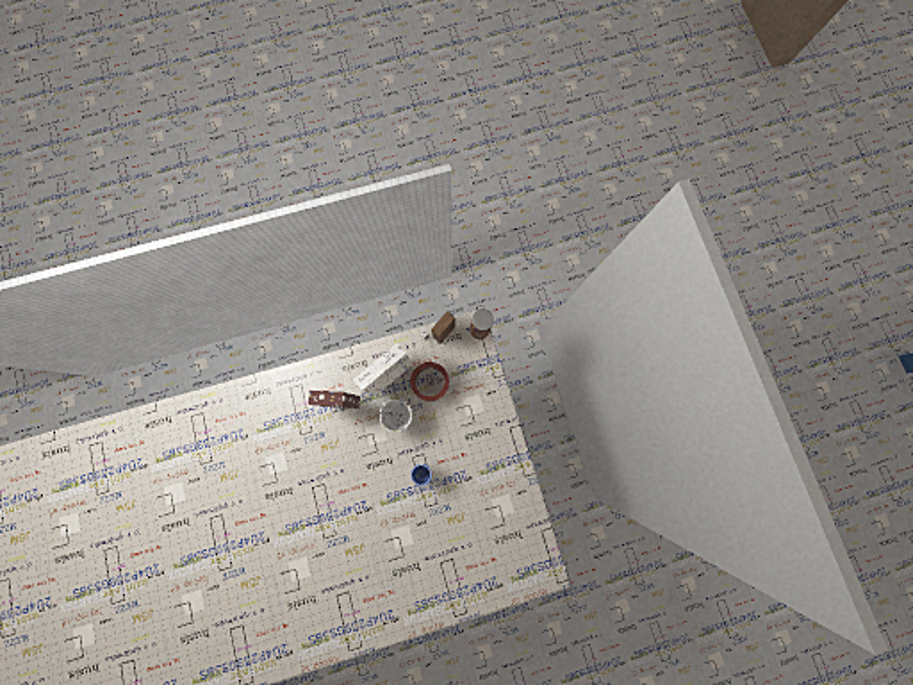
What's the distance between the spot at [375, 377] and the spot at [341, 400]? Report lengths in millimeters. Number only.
93
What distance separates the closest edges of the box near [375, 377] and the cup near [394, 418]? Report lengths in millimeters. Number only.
42
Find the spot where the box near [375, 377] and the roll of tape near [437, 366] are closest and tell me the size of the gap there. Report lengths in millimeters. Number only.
18
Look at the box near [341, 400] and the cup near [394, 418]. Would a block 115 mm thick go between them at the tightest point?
No
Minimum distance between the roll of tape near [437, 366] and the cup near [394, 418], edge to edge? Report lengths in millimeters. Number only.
32
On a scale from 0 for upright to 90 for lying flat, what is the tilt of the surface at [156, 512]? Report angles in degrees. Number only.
90
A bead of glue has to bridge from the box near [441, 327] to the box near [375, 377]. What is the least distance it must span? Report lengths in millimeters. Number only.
85
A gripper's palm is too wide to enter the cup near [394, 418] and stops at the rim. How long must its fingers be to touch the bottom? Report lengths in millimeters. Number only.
79
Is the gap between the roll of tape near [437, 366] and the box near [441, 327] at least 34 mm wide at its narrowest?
Yes
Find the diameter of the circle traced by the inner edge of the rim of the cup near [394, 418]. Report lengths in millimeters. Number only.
74
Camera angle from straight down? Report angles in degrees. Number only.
10
